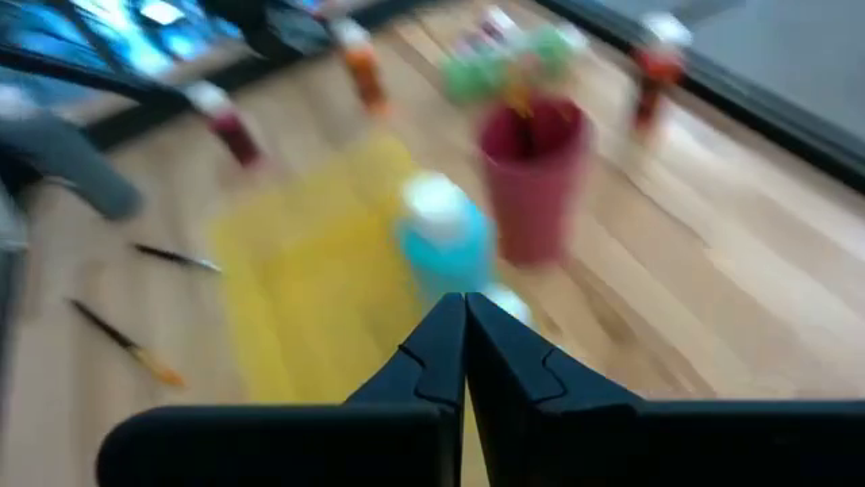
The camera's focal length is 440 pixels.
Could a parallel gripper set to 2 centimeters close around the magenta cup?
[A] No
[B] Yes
[A]
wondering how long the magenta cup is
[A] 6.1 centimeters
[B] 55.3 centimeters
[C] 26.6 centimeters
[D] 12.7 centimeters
[D]
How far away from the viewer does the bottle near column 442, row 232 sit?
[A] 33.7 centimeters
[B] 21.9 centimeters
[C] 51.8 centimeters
[B]
